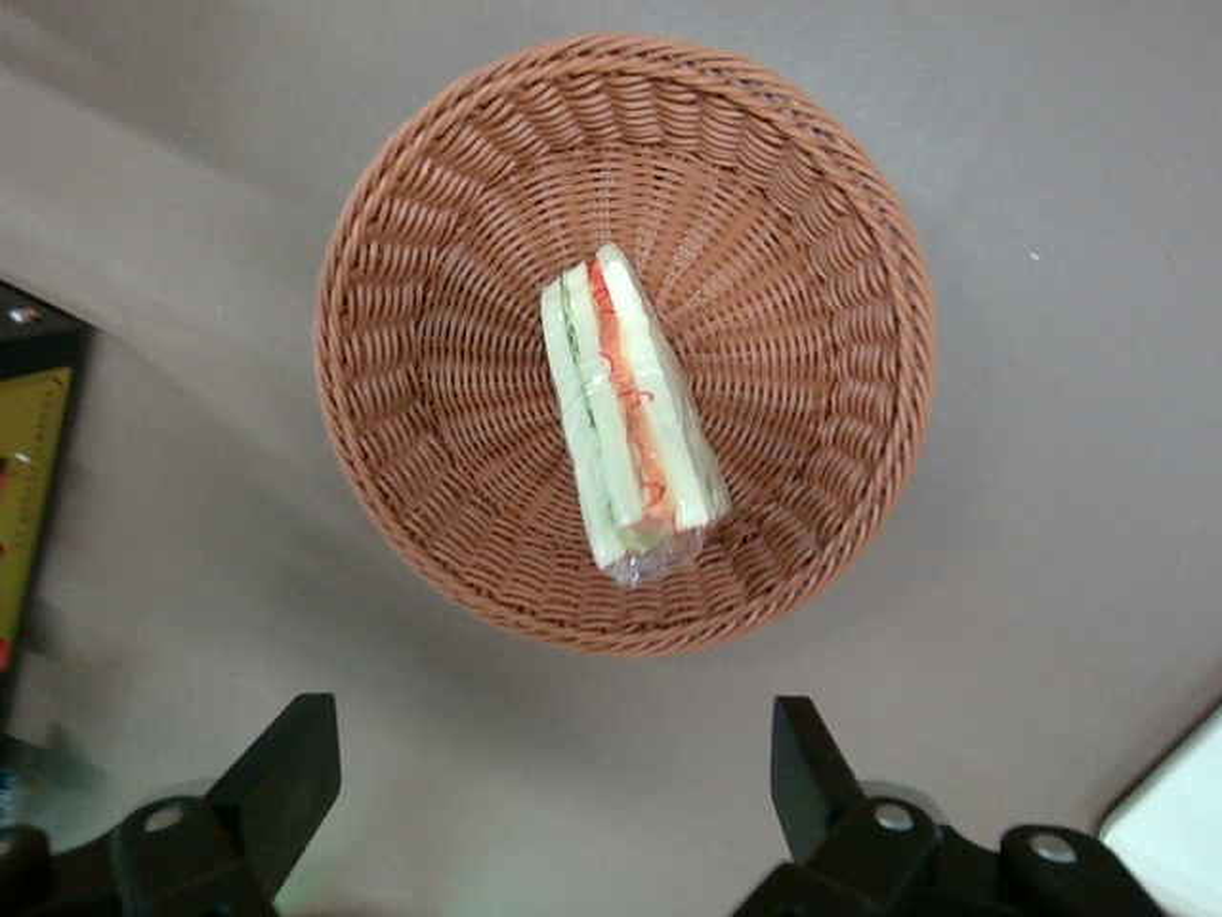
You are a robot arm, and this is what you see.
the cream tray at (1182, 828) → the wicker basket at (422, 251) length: 55.4 centimetres
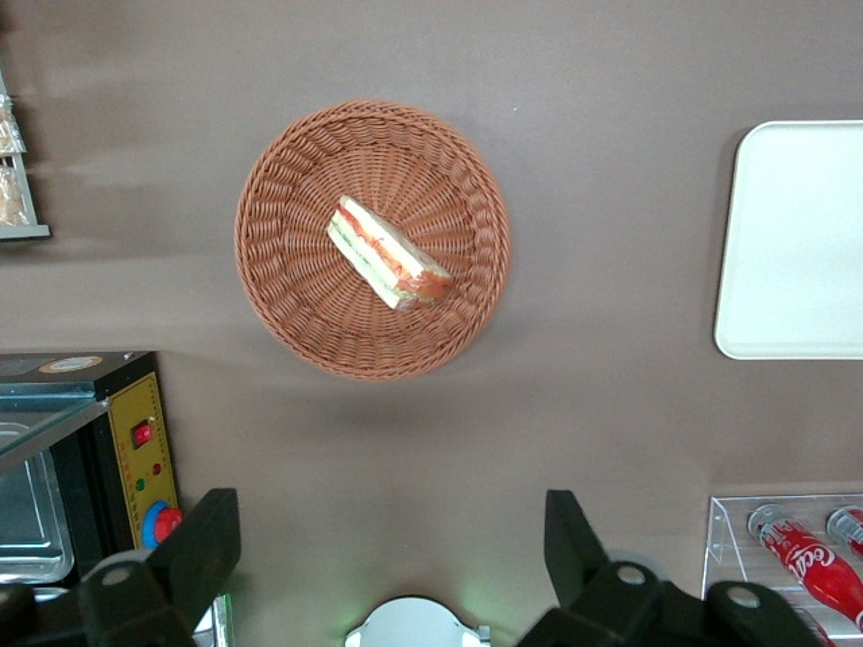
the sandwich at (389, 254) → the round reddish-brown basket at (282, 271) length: 16.3 centimetres
